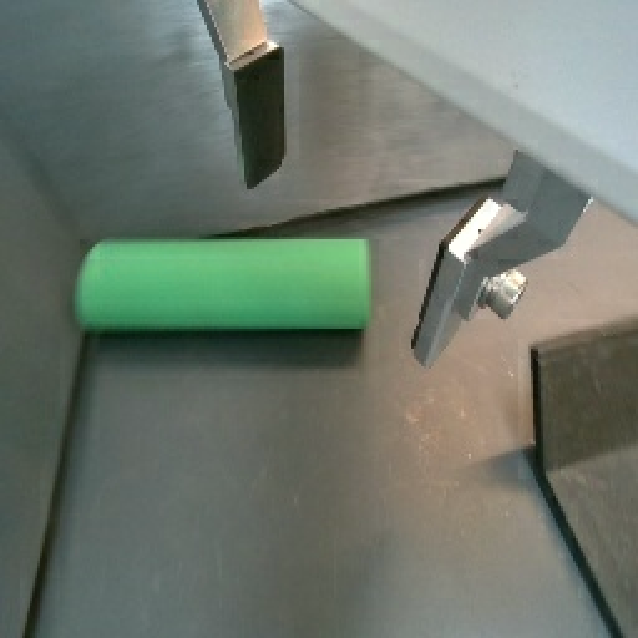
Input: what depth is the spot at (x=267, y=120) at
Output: About 16.5 cm
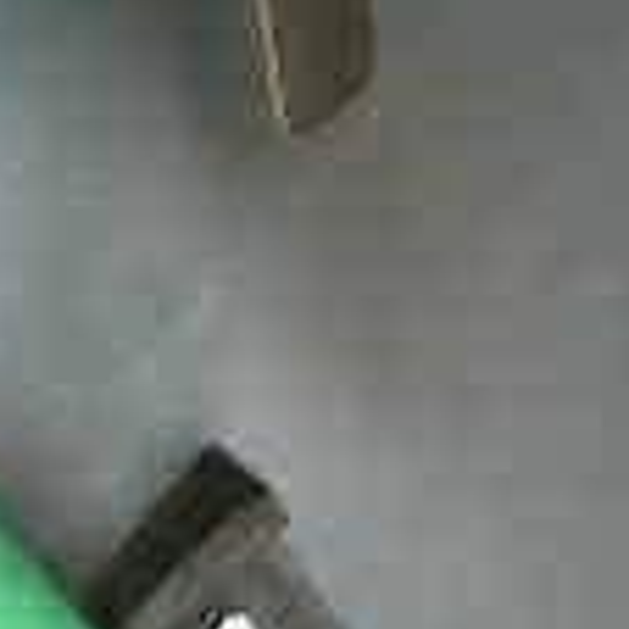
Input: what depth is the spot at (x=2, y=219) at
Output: About 22.9 cm
